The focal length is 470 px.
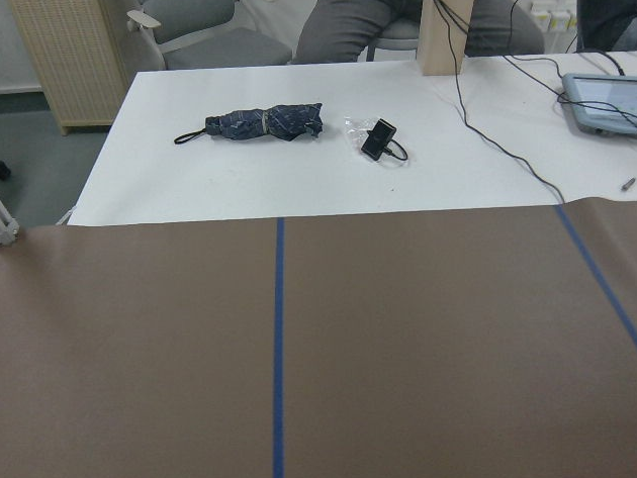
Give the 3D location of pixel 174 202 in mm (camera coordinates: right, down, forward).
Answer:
(-263, -67, 861)

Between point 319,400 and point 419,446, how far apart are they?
10.8cm

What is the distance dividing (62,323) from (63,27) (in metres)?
1.953

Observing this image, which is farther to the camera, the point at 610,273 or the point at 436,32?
the point at 436,32

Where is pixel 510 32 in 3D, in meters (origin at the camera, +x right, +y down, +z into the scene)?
(0.531, -0.572, 1.303)

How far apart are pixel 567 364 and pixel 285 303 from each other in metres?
0.322

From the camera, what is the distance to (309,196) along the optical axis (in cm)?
86.8

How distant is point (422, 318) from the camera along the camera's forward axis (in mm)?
553

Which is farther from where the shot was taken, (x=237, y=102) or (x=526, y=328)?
(x=237, y=102)

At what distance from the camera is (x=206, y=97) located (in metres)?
1.119

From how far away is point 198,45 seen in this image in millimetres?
2071

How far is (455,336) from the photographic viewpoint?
0.536 meters

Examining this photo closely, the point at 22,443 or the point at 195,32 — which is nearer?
the point at 22,443

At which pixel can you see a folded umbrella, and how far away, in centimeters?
(264, 122), 97.4 centimeters

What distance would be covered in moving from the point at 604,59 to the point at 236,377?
1257mm

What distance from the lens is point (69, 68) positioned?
2.137 metres

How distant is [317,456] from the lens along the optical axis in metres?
0.448

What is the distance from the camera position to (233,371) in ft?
1.680
